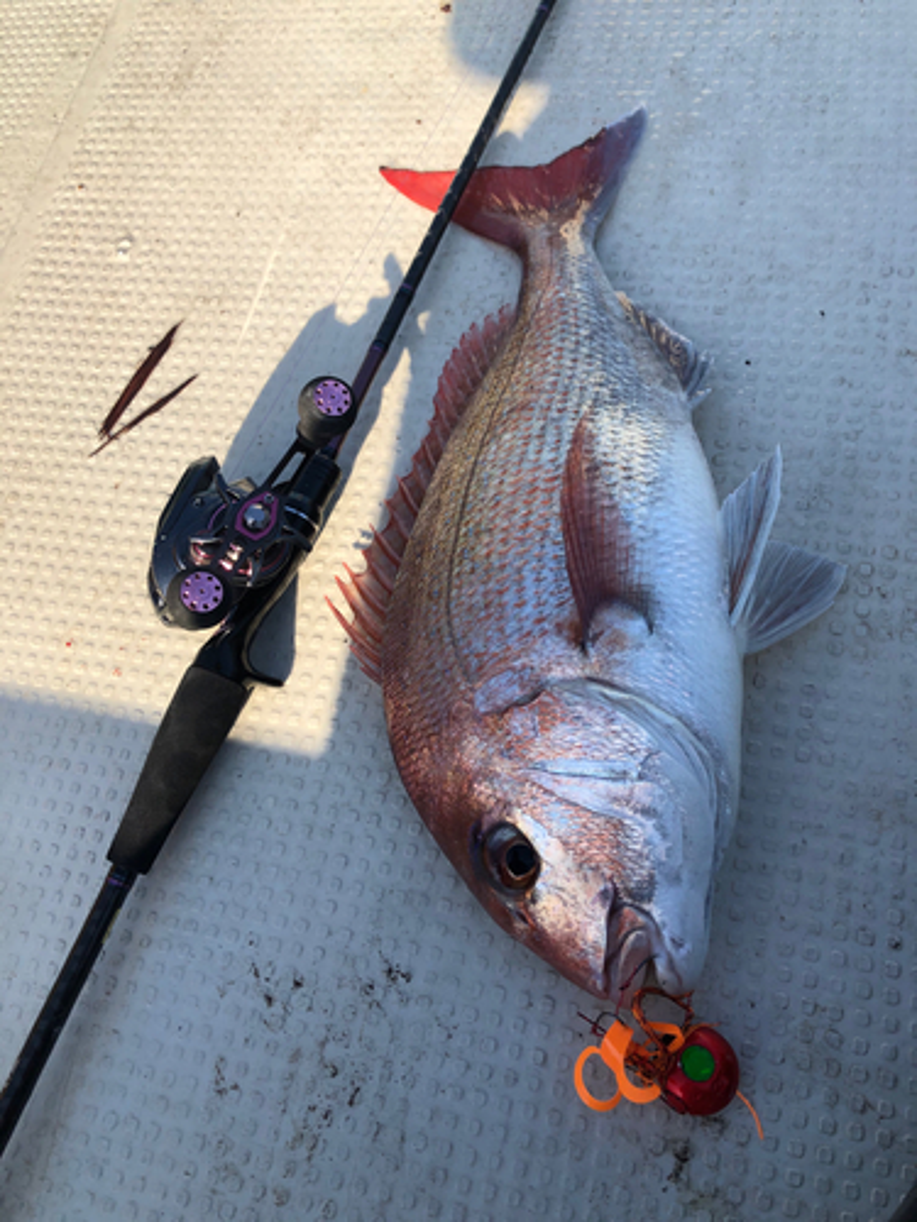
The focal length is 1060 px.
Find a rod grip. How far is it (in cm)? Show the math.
Position in the image: (177, 763)
Edges: (125, 868), (221, 675)
Apparent span = √((221 − 125)² + (868 − 675)²) = 216 px
Physical span ≈ 8.7 cm
Distance = focal length × physical span ÷ apparent span = 1060 × 8.7 ÷ 216 = 42.7 cm
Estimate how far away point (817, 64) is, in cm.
49.5
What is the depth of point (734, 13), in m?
0.51
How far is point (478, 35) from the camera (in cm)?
54.0
